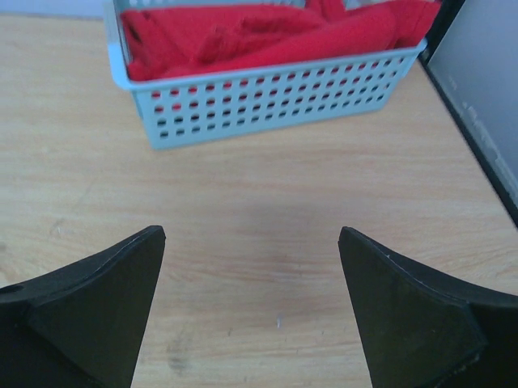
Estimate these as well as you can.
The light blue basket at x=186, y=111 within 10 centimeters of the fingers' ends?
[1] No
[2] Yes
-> [1]
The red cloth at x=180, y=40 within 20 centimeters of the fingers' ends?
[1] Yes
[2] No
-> [2]
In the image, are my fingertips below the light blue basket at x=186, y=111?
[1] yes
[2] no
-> [1]
